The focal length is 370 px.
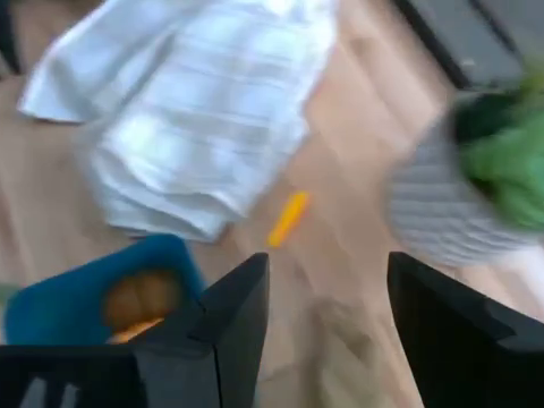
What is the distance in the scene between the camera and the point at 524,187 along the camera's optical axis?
23.0cm

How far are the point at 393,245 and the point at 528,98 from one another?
0.174 m

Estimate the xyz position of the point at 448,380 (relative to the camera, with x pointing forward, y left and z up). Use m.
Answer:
(0.070, -0.035, -0.035)

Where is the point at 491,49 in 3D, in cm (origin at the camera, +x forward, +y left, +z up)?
(48.6, -30.4, 21.5)

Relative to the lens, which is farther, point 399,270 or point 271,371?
point 271,371

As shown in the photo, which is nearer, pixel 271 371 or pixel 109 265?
pixel 109 265

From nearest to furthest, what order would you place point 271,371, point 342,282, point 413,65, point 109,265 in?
1. point 109,265
2. point 271,371
3. point 342,282
4. point 413,65

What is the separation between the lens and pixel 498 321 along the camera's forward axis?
0.203 ft

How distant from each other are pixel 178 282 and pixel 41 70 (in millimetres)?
266

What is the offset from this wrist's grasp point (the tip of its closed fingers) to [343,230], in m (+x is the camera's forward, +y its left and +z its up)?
(0.258, -0.054, -0.008)

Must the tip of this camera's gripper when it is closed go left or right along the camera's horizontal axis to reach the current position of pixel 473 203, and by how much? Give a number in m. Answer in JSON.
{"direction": "right", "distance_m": 0.125}

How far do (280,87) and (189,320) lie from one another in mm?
343

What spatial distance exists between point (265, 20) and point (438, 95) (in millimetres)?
225

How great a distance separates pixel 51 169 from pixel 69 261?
9.5 cm

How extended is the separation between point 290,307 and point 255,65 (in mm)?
251

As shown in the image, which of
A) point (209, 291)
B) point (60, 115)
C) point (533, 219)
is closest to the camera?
point (209, 291)

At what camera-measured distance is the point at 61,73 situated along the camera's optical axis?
0.387 metres

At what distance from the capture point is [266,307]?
0.096 m

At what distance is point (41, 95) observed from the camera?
375mm

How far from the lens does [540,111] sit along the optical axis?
0.243 metres

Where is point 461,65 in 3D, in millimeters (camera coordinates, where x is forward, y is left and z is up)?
(462, -249, 182)

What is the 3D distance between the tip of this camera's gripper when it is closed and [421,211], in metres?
0.226

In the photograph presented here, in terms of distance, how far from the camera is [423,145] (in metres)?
0.318

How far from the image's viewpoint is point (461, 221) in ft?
0.884

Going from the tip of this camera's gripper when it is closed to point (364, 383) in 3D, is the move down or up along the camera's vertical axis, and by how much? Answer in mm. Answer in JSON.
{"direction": "down", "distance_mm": 129}

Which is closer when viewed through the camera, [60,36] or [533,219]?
[533,219]

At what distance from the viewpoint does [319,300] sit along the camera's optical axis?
1.106 feet
